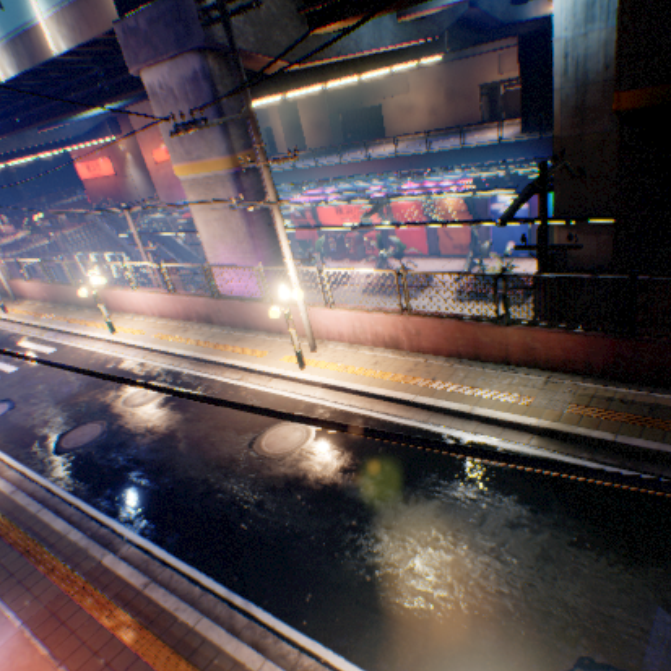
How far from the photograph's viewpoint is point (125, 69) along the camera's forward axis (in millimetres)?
24394

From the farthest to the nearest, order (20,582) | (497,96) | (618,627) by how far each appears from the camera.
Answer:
(497,96) → (20,582) → (618,627)

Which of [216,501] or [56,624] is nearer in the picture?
[56,624]

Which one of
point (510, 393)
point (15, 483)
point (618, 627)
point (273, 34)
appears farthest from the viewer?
point (273, 34)

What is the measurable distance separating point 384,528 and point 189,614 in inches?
133

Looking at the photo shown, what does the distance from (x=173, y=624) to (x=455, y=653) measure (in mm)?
4177

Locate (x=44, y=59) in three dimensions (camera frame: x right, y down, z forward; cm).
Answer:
(-1120, -1045, 2173)

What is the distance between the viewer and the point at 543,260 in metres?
12.6

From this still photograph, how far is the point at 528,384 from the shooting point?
11174mm

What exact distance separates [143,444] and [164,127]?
35.5ft

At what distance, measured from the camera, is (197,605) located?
309 inches

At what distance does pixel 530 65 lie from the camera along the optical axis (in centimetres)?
3884

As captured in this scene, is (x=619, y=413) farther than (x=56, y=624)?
Yes

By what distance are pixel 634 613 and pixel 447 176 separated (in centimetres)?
2541

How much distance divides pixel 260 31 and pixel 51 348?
14.0 metres

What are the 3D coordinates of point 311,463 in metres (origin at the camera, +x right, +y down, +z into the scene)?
(-0.50, 2.72, 10.60)

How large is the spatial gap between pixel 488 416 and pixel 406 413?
1.85 m

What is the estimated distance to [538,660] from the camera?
5.98 metres

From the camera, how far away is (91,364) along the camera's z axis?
18.5m

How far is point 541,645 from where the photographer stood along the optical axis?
6.14 metres

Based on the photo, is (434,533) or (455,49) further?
(455,49)

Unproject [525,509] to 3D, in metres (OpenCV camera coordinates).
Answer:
(3.15, 2.90, 8.25)

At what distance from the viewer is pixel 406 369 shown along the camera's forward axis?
12914 mm
